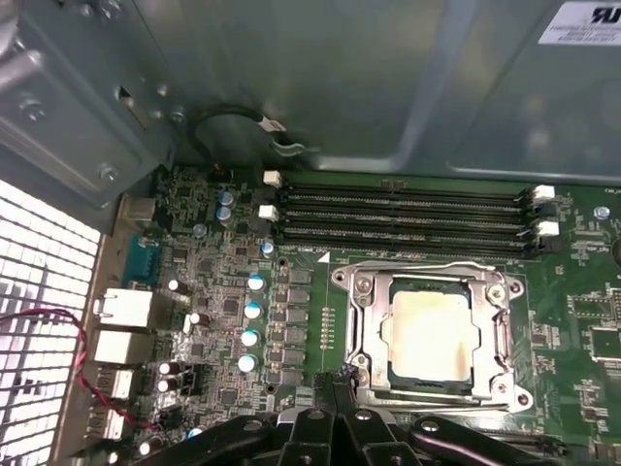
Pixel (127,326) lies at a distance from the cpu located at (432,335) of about 6 inches.
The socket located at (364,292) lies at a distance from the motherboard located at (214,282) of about 3 inches.
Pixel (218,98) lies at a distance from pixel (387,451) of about 6 inches.
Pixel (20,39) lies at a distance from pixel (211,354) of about 6 inches.
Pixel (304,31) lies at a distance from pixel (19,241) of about 5 inches.
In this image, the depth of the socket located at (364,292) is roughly 8 inches.
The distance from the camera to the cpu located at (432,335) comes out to 8 inches.
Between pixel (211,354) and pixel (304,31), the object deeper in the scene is pixel (211,354).
